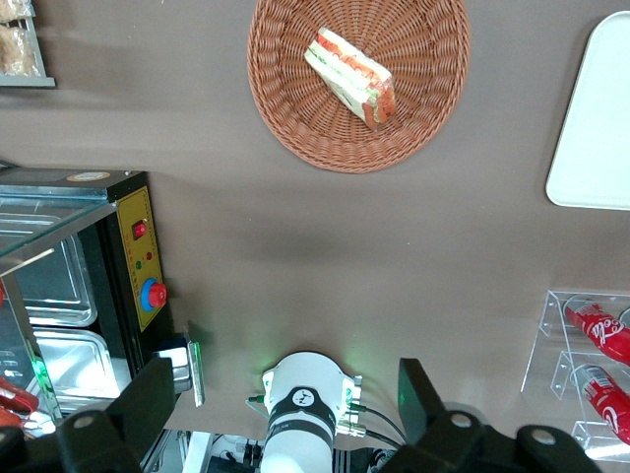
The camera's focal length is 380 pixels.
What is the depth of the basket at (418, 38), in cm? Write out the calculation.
Actual size ≈ 28.6 cm
Edge pixels: (251, 86), (462, 86)
Apparent size = 462 − 251 = 211 px
Depth = focal length × actual size / apparent size = 380 × 28.6 / 211 = 51.5 cm
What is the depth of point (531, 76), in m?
0.540
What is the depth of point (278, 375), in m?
0.722
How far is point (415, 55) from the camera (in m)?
0.537
